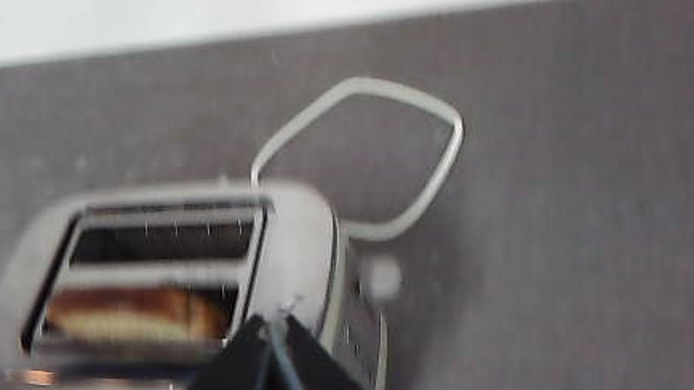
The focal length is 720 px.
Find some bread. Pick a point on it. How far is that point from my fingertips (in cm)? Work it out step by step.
Where the fingertips would meet: pixel (283, 328), depth ≈ 13.4 cm
Bread: pixel (96, 315), depth ≈ 47.6 cm
Forward = object depth − fingertip depth = 47.6 − 13.4 = 34.2 cm
Right of the fingertips ≈ -12.4 cm
Down from the fingertips ≈ 5.7 cm
Distance = √(forward² + right² + down²) = √(34.2² + (-12.4)² + 5.7²) = 36.8 cm
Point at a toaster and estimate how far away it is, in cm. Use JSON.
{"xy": [128, 286], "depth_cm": 48.0}
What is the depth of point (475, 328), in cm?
58.7
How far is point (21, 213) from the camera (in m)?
0.846
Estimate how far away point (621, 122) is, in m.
0.661
